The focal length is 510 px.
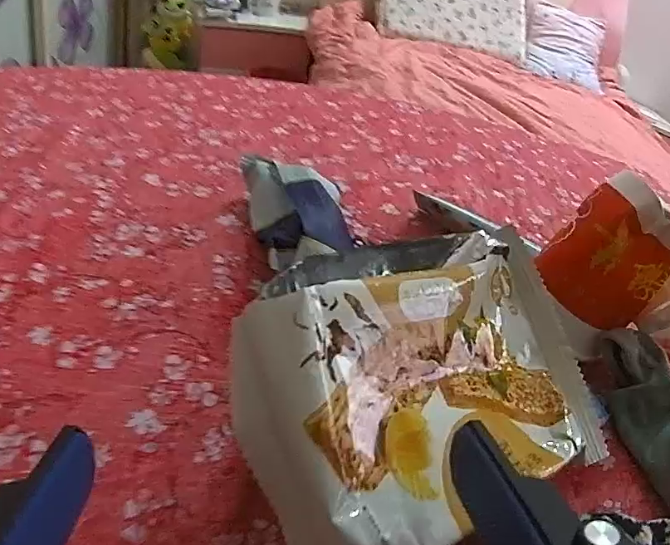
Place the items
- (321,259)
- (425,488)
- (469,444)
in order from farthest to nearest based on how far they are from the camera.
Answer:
(321,259) → (425,488) → (469,444)

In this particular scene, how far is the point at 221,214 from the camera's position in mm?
275

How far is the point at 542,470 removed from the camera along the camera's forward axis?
0.476 feet

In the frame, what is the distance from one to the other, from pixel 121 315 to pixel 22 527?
0.148 meters

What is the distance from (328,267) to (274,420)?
0.162ft

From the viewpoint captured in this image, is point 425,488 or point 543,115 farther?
point 543,115

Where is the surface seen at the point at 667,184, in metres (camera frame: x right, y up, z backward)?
(1.043, 0.287, -1.337)

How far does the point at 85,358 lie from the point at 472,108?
1330 millimetres

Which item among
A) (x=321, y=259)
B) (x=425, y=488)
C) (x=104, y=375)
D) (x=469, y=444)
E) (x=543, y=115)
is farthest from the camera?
(x=543, y=115)

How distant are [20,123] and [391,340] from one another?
0.340 m

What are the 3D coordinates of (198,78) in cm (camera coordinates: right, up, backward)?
(-12.3, 18.3, -44.3)

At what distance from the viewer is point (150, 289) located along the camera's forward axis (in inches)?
8.64

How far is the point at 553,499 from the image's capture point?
3.11 inches

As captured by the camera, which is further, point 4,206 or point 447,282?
point 4,206

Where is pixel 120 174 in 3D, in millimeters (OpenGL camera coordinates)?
(-129, 61, -289)

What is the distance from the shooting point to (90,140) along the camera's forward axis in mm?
318

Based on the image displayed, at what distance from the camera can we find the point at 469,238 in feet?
0.617

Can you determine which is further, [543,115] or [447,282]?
[543,115]

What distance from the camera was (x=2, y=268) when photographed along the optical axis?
0.681 feet

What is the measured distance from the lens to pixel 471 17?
6.026ft

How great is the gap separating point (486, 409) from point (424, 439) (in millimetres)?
31

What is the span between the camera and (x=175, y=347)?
0.647 ft

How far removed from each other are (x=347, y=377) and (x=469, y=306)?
6.3 cm
